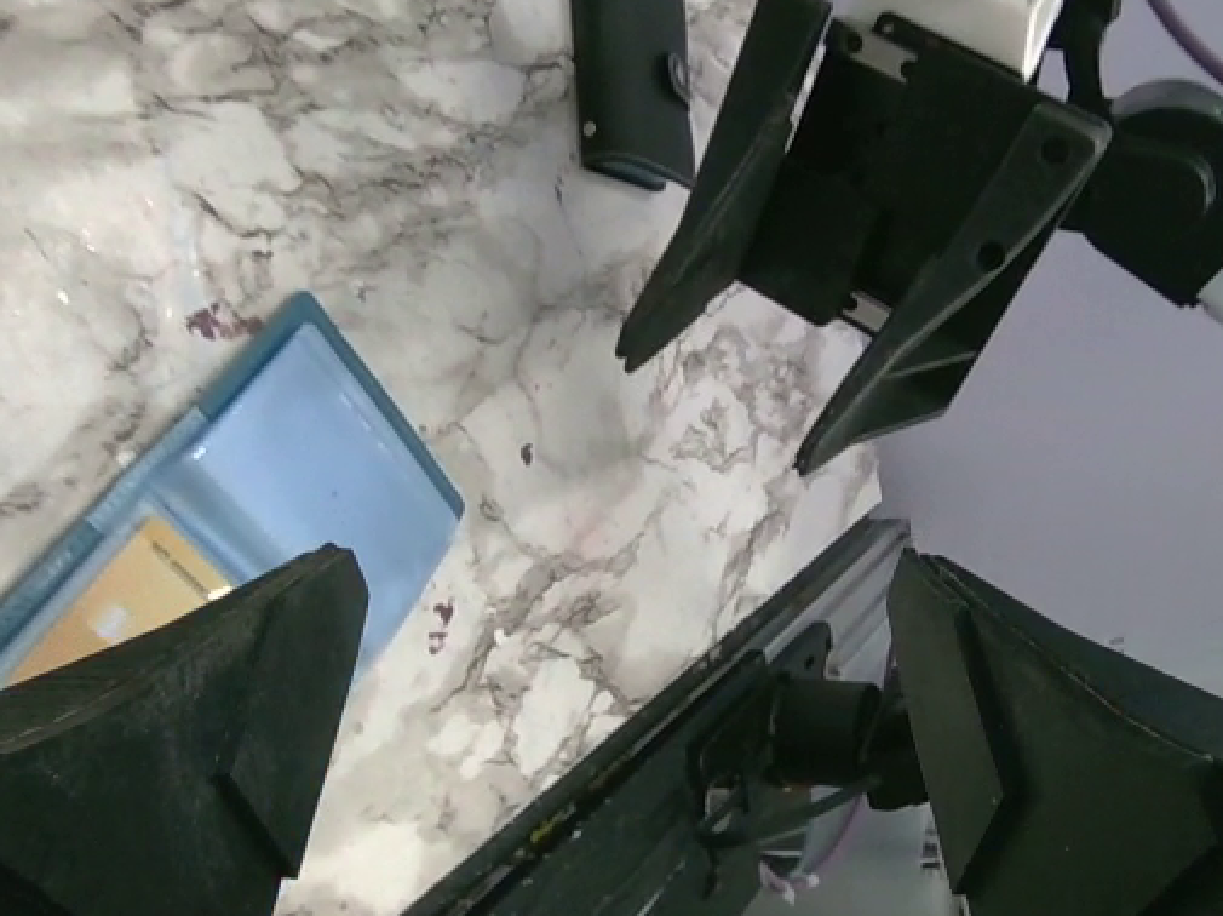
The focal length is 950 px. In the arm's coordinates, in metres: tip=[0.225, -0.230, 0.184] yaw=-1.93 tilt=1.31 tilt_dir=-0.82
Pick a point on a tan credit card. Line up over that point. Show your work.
Tan credit card: at (156, 577)
Spot straight below the gripper: (68, 592)
Gap right in the image ≈ 0.022 m
Gap up in the image ≈ 0.005 m
Image right, in the arm's axes = (cos(yaw), sin(yaw)) = (cos(-1.93), sin(-1.93)) = (-0.352, -0.936)
Image up, in the arm's axes = (-sin(yaw), cos(yaw)) = (0.936, -0.352)
Move = gap right × image right + gap up × image up = 0.022 × (-0.352, -0.936) + 0.005 × (0.936, -0.352) = (-0.003, -0.022) m
New position = tip + move = (0.225, -0.230) + (-0.003, -0.022) = (0.222, -0.252) m
Distance to move = √((-0.003)² + (-0.022)²) = 0.022 m
Lined up already (within 0.02 m)? 0.022 ≥ 0.02, so no
